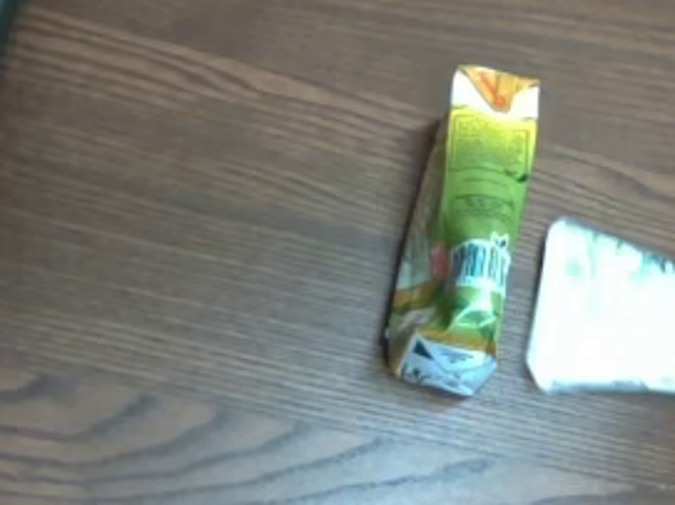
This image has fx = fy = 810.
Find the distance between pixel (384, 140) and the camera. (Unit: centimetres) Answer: Maybe 39.5 centimetres.
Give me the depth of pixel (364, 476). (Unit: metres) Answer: I'd estimate 0.334 metres.
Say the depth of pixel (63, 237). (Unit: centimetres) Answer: Roughly 36.4 centimetres.
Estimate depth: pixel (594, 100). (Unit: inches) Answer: Somewhere near 16.4 inches.
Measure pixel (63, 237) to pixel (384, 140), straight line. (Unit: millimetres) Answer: Around 146 millimetres, point to point.
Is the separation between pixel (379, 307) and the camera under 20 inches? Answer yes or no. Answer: yes
